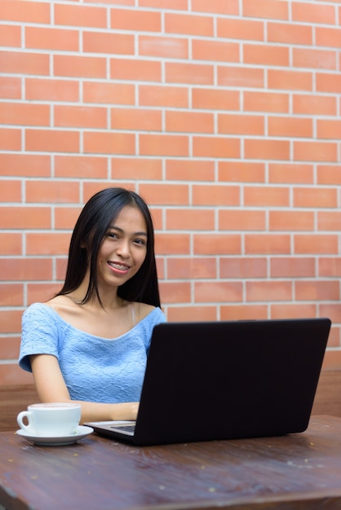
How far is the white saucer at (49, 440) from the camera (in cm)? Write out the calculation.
Edges: (17, 434), (93, 430)
Actual size ≈ 14.6 cm
Size in pixels = √((93 − 17)² + (434 − 430)²) = 76 px
Focal length ≈ 1250 px
Distance from the camera = focal length × actual size / size in pixels = 1250 × 14.6 / 76 = 240.1 cm
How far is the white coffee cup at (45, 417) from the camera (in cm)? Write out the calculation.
Edges: (16, 419), (80, 419)
Actual size ≈ 12.3 cm
Size in pixels = 80 − 16 = 64 px
Distance from the camera = focal length × actual size / size in pixels = 1250 × 12.3 / 64 = 240.2 cm
